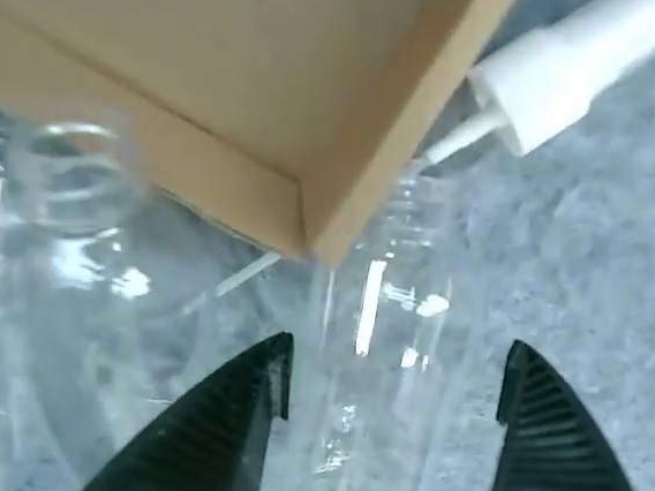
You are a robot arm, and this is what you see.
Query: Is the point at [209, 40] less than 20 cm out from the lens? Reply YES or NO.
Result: YES
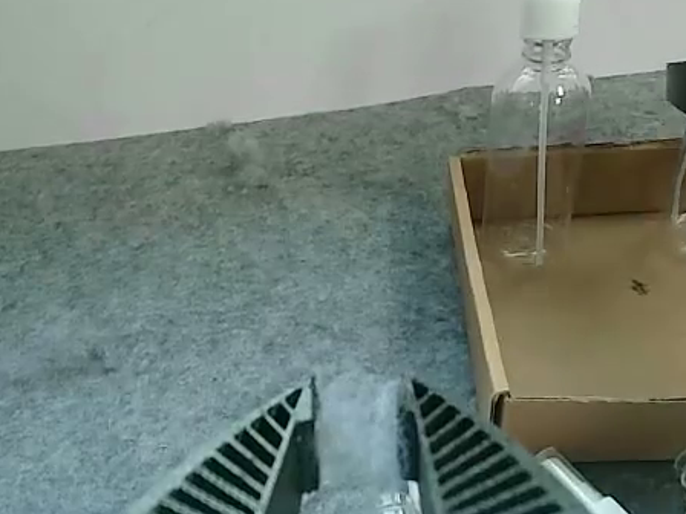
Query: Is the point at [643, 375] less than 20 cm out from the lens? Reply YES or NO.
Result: NO
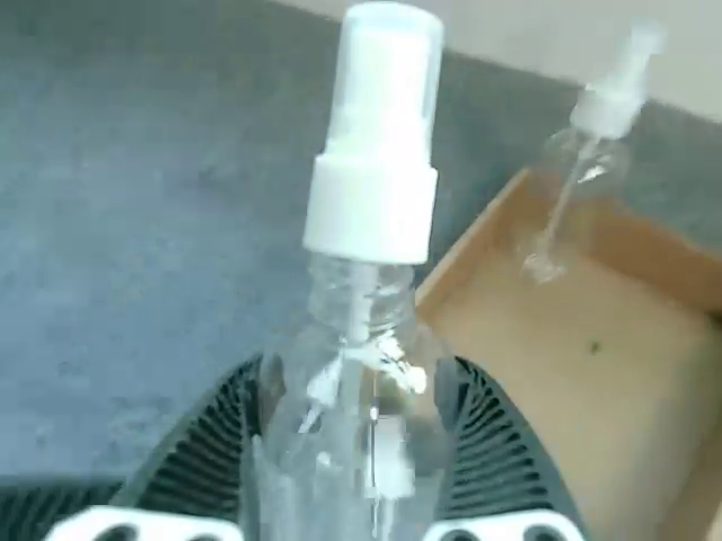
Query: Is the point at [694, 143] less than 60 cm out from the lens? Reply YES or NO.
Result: YES
